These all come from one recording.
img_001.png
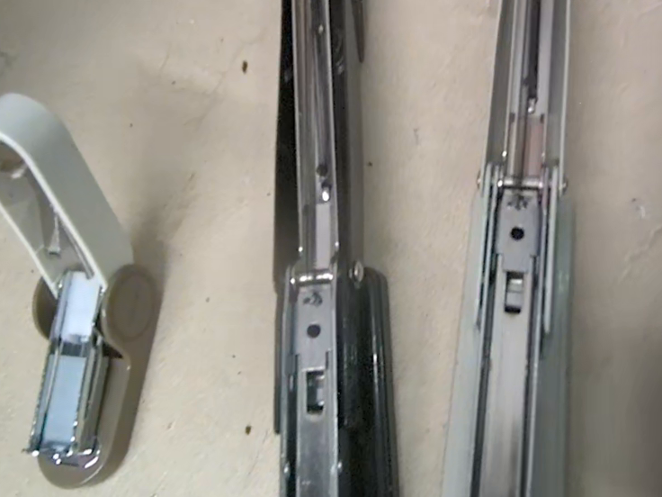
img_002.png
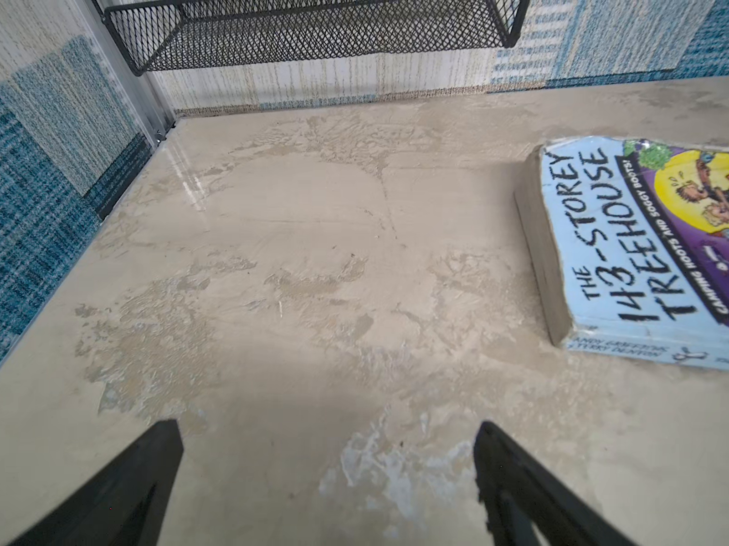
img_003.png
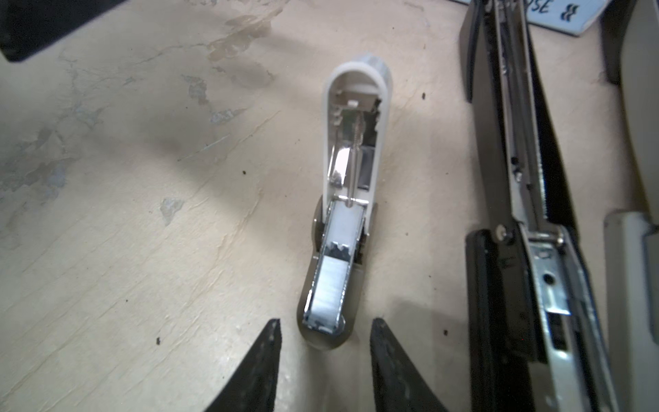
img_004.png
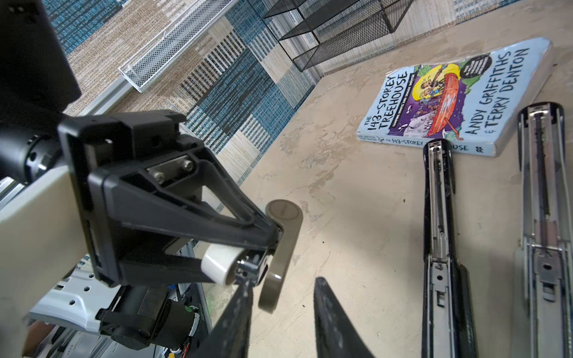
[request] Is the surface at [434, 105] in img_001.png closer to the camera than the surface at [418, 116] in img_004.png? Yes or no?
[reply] yes
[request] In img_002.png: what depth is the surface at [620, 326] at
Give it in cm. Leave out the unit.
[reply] 16.8
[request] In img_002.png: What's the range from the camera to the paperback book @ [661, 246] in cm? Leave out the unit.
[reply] 19.1
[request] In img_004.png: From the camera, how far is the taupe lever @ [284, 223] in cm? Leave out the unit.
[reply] 12.6
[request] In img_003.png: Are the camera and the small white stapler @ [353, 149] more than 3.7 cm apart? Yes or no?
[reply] yes
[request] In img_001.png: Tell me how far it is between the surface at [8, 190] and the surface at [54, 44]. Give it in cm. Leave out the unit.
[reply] 10.7
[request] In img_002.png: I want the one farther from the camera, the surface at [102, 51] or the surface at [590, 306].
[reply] surface at [102, 51]
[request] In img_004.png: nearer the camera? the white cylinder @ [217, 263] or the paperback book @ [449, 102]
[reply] white cylinder
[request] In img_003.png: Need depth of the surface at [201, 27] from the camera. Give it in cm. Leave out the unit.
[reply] 20.9
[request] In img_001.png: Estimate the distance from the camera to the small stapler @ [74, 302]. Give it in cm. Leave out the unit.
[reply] 20.8
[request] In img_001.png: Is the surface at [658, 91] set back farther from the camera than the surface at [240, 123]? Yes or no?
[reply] no
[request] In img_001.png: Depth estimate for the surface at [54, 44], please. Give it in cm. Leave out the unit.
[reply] 27.4
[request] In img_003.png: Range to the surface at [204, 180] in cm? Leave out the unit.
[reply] 15.3
